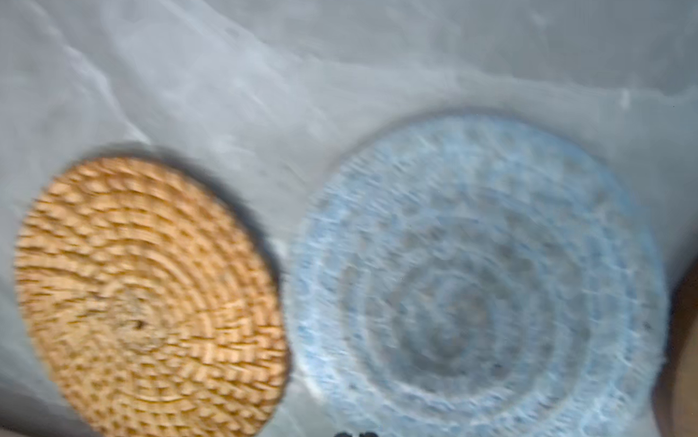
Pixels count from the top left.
Prompt: In terms of distance from the camera, does the spot at pixel [639, 105] exceed the spot at pixel [198, 346]? Reply YES or NO.
Response: NO

Prompt: For the log: distance between the spot at pixel [419, 318] and the grey-blue mat at [472, 312]? A rough figure will do. Say it as you would aloud.
Response: Fifteen millimetres

Prompt: Along the viewing direction, how far away is the grey-blue mat at [472, 312]? A rough figure will do. Say it as you would aloud.
Response: Ninety-eight millimetres

Prompt: Has the spot at pixel [665, 166] got more than 70 millimetres of space between it and the camera? Reply YES or NO.
Response: YES

Prompt: How far is the spot at pixel [665, 166] located from the spot at pixel [487, 27]? A rough figure will do. Say it as you would aloud.
Response: Fifty-four millimetres

Prompt: So how far away from us is the spot at pixel [419, 318] in this picture? A rough figure will do. Say it as you would aloud.
Response: One hundred three millimetres

Prompt: Range to the spot at pixel [506, 163]? A rough figure will do. Say it as you would aloud.
Response: Eighty-nine millimetres

Prompt: Checking: how far is the spot at pixel [487, 27] from my camera right now? A rough figure will do. Say it as you would aloud.
Response: Ninety-one millimetres

